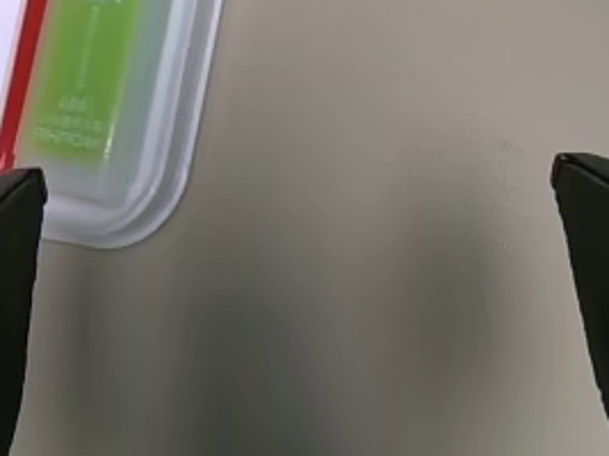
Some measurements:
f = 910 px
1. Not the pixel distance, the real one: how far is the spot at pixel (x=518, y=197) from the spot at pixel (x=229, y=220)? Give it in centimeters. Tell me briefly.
roughly 5.9cm
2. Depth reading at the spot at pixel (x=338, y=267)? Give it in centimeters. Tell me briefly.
It's about 18.6cm away.
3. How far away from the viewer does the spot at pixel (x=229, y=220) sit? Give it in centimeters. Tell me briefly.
Estimated at 18.8cm.
